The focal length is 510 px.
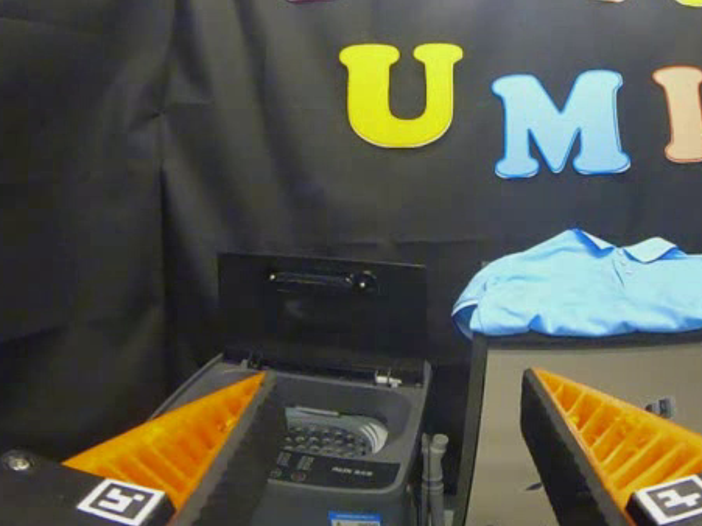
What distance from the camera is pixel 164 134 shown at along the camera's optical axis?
1.205 metres

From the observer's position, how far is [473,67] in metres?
1.174

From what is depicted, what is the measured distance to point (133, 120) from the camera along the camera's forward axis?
3.677 feet

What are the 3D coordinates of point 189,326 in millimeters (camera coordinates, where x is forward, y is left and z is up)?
(1254, 411, -196)

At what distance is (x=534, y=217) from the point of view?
1.181 metres

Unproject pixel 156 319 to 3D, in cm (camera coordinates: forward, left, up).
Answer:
(123.4, 49.3, -18.2)

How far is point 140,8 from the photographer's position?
1.054m

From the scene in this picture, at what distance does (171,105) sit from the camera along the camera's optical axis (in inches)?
47.13

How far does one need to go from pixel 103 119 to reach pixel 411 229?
2.604 ft

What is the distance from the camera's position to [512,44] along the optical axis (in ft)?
3.747

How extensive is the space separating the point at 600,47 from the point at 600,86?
4.94 inches

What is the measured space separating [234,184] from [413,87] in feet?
1.742

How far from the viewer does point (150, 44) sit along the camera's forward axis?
3.681ft

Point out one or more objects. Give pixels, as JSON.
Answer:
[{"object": "pale cabinet", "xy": [651, 380]}, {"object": "small grey washing machine", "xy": [336, 504]}, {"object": "folded light-blue polo shirt", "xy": [628, 287]}]

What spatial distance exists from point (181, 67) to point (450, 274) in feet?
2.996
